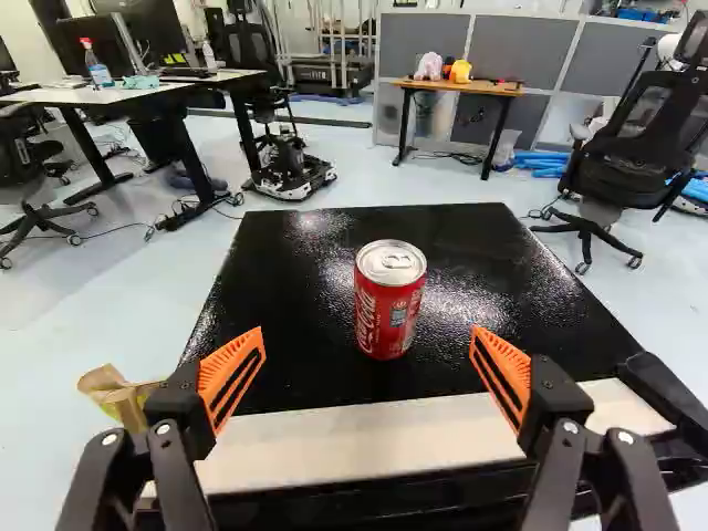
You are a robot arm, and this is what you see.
Q1. I need the length of the red drink can at (x=387, y=304). Roughly is fine.
A1. Roughly 11 cm.

Q2. Determine whether the red drink can at (x=387, y=304) is wider than 2 cm. True or false?
A2. true

